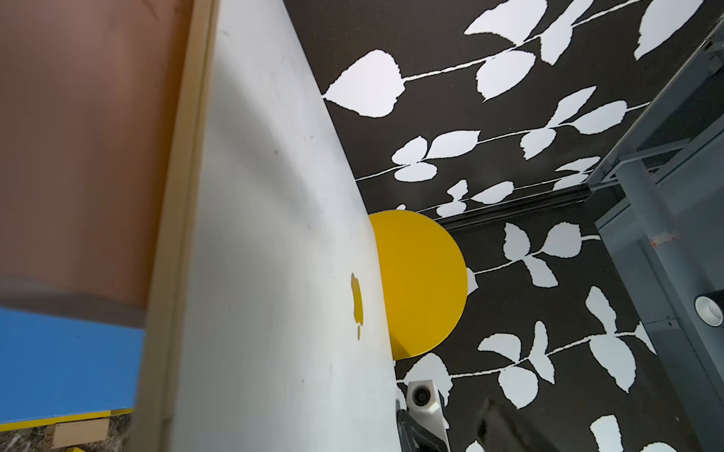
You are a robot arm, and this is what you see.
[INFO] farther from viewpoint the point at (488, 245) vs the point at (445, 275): The point at (488, 245)
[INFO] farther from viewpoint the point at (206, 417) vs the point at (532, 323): The point at (532, 323)
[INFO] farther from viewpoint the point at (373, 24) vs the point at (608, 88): The point at (608, 88)
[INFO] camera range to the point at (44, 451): 15.0 in
